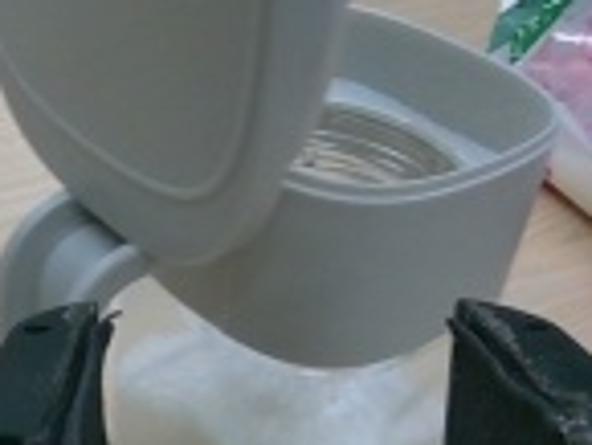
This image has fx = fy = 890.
Question: Please give distance of the container at (324,202) from the spot at pixel (267,185). Roughly is fine.
Answer: Roughly 26 mm.

Question: Compare the depth of the spot at pixel (267,185) and the container at (324,202); which is closer to the camera?
Answer: That's the spot at pixel (267,185).

Question: Guess how far the spot at pixel (238,71) is from the lens. Roughly is fine.
Answer: It's roughly 106 mm from the lens.

